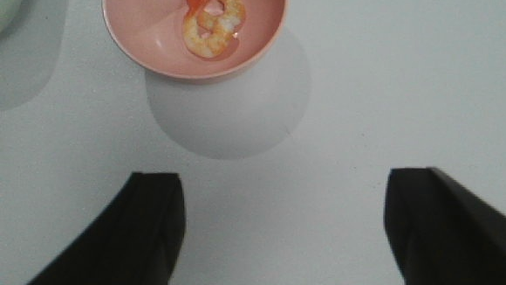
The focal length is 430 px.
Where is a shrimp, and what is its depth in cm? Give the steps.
Location: (208, 47)
Endpoints: (184, 19), (241, 21)
Size in the image = √((241 - 184)² + (21 - 19)²) = 57 px
Real size ≈ 4.7 cm
Distance from the camera = focal length · real size / size in the image = 430 · 4.7 / 57 = 35.5 cm
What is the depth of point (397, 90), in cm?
36.6
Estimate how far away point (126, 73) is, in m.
0.356
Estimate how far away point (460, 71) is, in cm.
37.7
